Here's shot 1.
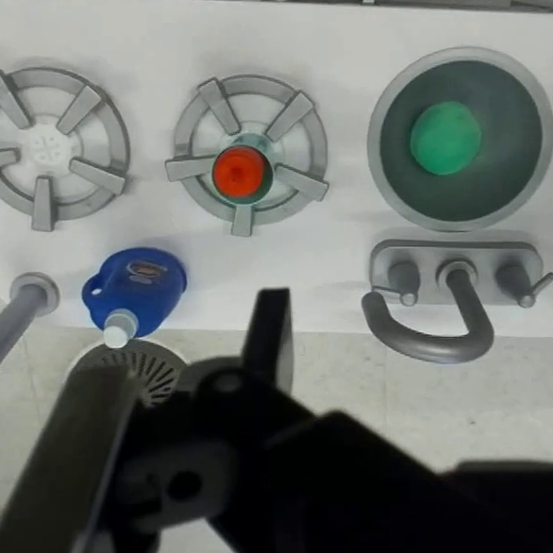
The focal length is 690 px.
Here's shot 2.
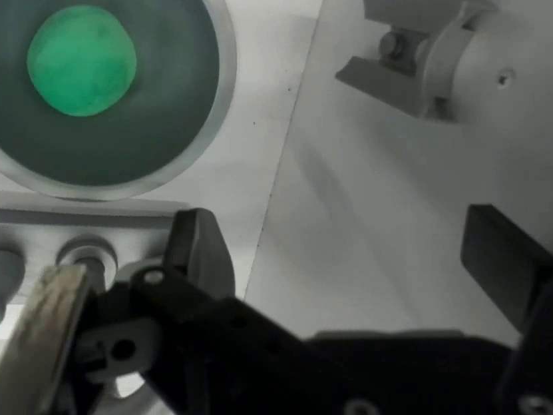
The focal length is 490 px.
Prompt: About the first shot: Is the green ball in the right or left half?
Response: right

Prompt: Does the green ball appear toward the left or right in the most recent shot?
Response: left

